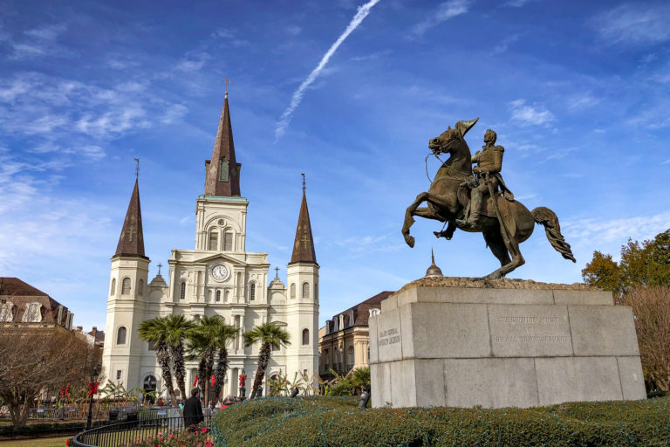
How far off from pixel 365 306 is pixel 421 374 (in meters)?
63.9

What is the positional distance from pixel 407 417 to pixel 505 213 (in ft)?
16.5

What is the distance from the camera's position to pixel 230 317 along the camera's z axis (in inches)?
2461

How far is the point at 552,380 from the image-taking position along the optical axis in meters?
8.22

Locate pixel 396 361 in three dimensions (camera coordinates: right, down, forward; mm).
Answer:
(947, 2129, 8305)

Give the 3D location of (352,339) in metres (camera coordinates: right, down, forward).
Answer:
(2.23, 15.16, 70.75)

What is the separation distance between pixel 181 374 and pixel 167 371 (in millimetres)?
1716

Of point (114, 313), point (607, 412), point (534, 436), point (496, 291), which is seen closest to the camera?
point (534, 436)

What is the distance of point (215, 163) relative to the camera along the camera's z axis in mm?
72250

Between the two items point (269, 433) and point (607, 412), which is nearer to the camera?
point (269, 433)

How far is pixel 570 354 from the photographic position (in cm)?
845

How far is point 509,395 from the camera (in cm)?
795

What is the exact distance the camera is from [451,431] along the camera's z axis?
5.67 m

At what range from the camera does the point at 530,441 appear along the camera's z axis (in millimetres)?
5719

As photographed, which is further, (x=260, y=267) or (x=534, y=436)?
(x=260, y=267)

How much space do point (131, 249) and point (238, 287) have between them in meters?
13.0

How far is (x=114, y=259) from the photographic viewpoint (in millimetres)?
62000

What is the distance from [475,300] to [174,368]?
3179 cm

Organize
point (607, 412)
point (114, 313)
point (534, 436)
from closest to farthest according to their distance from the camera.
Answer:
point (534, 436) < point (607, 412) < point (114, 313)

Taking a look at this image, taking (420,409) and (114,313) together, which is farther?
(114,313)

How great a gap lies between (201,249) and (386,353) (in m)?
60.2

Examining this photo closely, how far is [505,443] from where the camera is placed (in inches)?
224

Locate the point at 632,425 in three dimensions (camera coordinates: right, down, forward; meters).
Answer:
(3.41, 2.32, 6.20)
